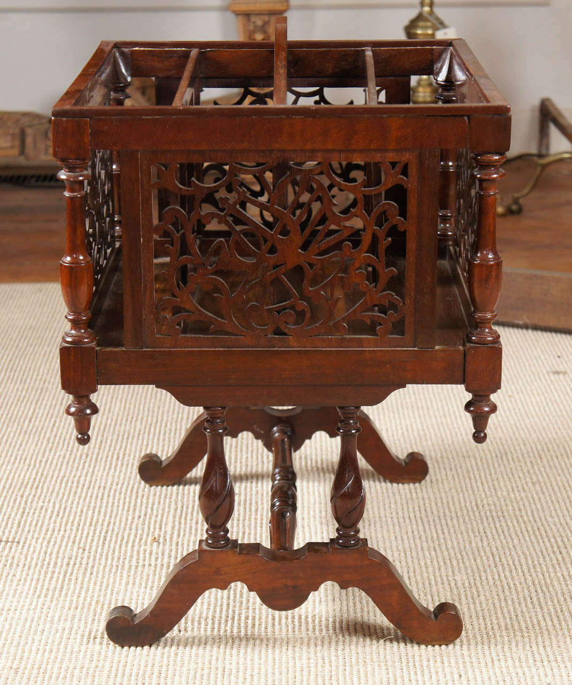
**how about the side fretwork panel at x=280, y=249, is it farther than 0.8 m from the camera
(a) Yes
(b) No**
a

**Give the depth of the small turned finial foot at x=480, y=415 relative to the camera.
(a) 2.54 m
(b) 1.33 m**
b

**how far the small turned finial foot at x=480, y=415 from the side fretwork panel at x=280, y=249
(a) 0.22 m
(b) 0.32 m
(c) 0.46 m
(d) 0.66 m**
a

